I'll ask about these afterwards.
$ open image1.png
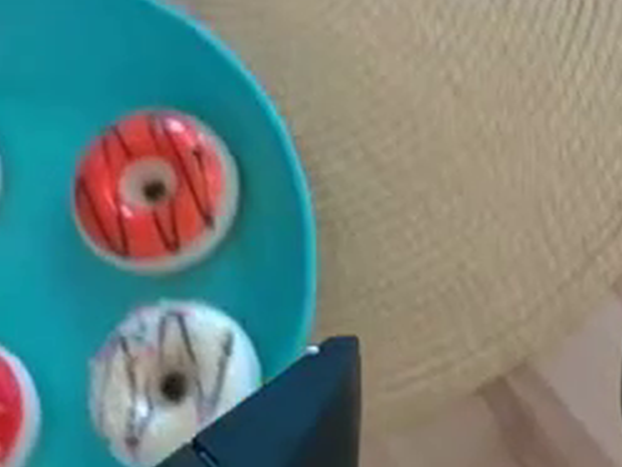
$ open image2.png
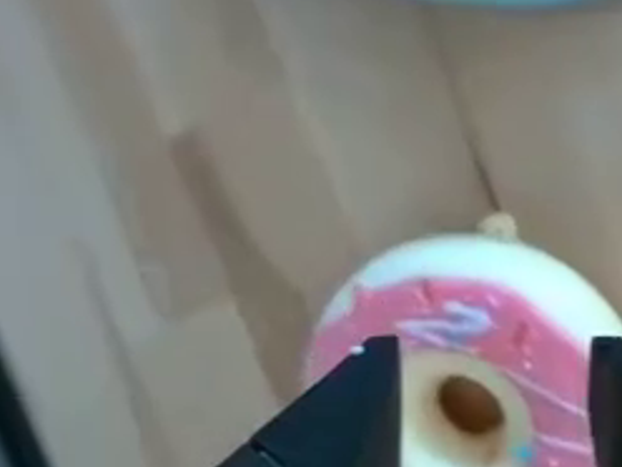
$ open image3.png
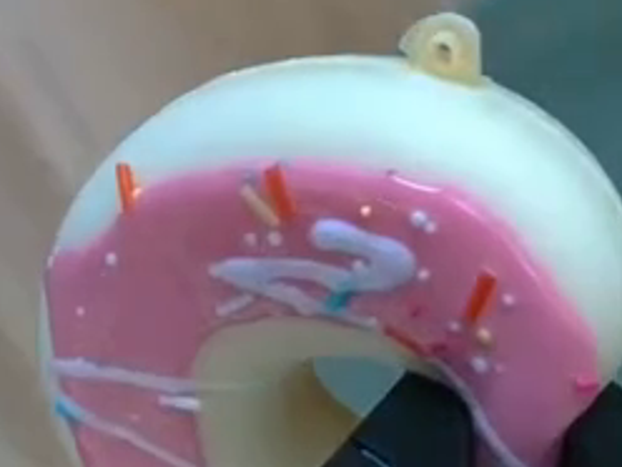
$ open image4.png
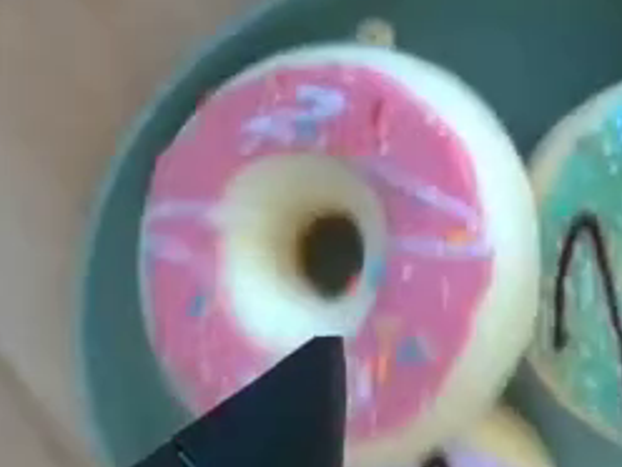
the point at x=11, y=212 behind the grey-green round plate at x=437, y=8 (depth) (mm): 42
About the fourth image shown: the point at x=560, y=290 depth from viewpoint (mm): 153
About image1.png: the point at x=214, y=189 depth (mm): 255
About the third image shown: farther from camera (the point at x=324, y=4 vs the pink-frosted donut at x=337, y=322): point at x=324, y=4
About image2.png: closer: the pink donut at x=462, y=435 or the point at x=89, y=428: pink donut at x=462, y=435
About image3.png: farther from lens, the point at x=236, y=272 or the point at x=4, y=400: point at x=4, y=400
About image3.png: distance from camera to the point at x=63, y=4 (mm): 175
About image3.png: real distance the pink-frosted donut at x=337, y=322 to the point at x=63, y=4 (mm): 118
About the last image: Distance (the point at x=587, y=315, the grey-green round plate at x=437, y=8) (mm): 70
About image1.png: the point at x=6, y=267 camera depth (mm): 273
